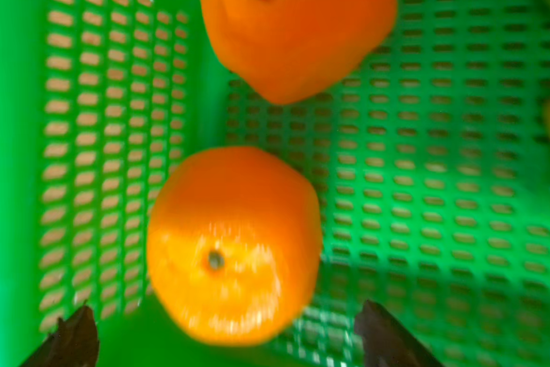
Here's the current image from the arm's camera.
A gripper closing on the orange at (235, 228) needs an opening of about 66 mm.
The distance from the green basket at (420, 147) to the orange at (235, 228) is 86 mm.
